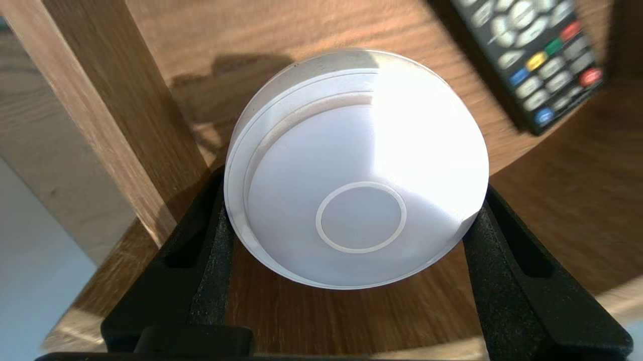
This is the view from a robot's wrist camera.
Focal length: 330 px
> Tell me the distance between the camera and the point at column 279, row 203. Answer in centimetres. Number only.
9.1
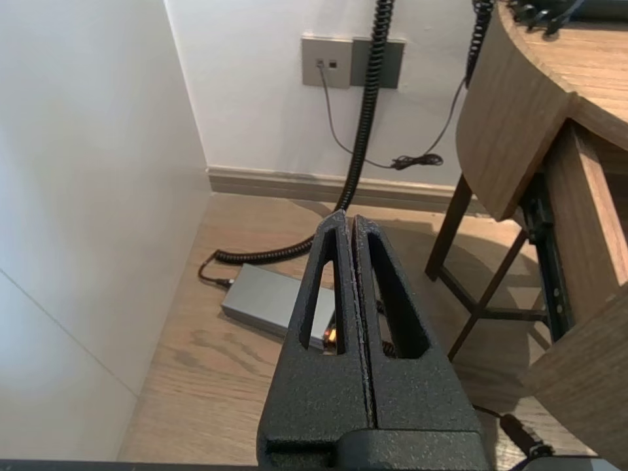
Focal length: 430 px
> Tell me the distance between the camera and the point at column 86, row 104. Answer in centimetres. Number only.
52.0
